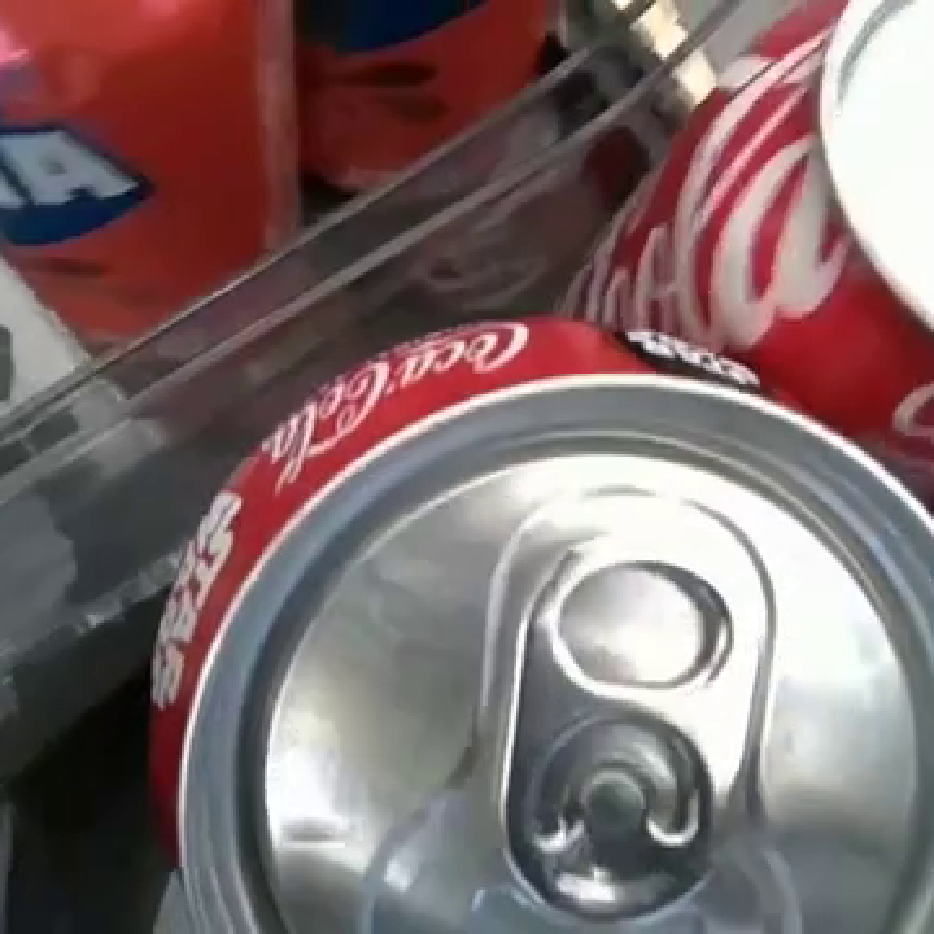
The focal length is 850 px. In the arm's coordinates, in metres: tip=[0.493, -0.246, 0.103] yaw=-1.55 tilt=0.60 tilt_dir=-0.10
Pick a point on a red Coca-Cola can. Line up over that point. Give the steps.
Red Coca-Cola can: pixel (595, 681)
Spot straight below the gripper: (479, 615)
Offset right in the image: about 0.001 m
Offset up in the image: about -0.008 m
Image right, in the arm's axes = (cos(yaw), sin(yaw)) = (cos(-1.55), sin(-1.55)) = (0.021, -1.000)
Image up, in the arm's axes = (-sin(yaw), cos(yaw)) = (1.000, 0.021)
Move = offset right * image right + offset up * image up = 0.001 * (0.021, -1.000) + (-0.008) * (1.000, 0.021) = (-0.008, -0.001) m
New position = tip + move = (0.493, -0.246) + (-0.008, -0.001) = (0.485, -0.247) m
Length of the move = sqrt((-0.008)^2 + (-0.001)^2) = 0.008 m
Lined up before moving (within 0.02 m)? 0.008 < 0.02, so yes
